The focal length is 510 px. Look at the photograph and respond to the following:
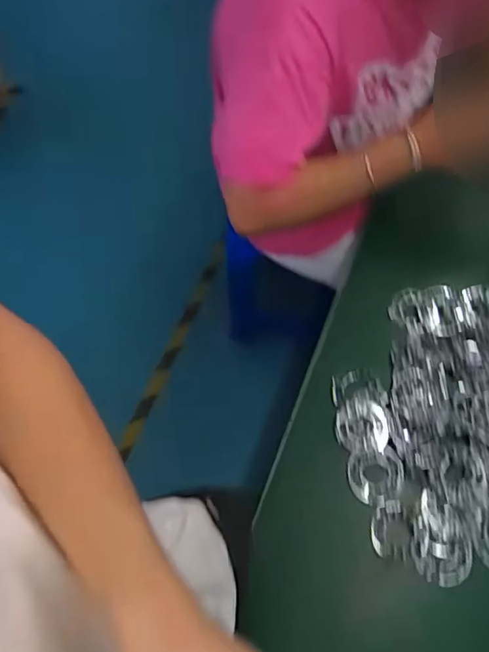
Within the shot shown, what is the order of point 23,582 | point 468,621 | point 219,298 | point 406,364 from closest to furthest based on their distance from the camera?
point 23,582 → point 406,364 → point 468,621 → point 219,298

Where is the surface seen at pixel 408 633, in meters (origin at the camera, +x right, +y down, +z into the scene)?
(0.230, 0.433, 0.720)

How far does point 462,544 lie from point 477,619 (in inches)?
10.53

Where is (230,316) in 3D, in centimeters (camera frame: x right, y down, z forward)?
(-4.7, -3.2, 169.8)

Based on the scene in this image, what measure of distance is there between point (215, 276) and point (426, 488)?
4.012 feet

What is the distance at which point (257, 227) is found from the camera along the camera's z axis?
2.279ft

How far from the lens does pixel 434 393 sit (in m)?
0.590

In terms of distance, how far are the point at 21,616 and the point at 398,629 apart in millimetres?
655

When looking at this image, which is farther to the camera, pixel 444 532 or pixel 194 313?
pixel 194 313

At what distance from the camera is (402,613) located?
0.739 m

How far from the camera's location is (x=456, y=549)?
0.524 metres

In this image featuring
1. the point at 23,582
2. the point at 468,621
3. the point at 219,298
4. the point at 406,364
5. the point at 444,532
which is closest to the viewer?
the point at 23,582

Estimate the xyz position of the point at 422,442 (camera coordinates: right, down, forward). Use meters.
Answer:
(0.200, 0.131, 0.574)

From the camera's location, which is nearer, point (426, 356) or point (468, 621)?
point (426, 356)

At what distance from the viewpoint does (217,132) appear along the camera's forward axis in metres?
0.798

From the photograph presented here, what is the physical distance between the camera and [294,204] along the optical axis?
642mm

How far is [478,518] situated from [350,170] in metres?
0.410

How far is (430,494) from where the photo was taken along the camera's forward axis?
1.808 feet

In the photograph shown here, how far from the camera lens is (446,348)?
0.629 meters

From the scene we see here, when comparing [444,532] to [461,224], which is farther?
[461,224]

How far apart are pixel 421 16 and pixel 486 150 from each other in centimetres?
23.5

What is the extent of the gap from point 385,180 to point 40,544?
572 millimetres

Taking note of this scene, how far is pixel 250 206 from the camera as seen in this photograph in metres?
0.667
